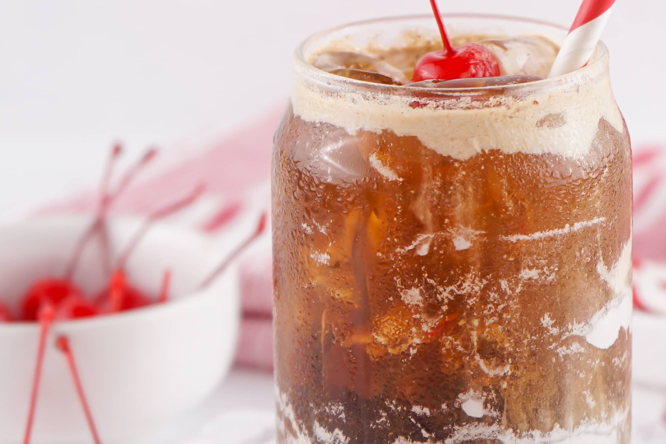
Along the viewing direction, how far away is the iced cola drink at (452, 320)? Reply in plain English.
Relative to the camera, the iced cola drink at (452, 320) sits at a depth of 45.6 cm.
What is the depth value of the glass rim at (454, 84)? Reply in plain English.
In camera coordinates, the glass rim at (454, 84) has a depth of 45.8 cm.
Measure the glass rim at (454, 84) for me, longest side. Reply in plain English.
Measured along its longest side, the glass rim at (454, 84) is about 6.4 cm.
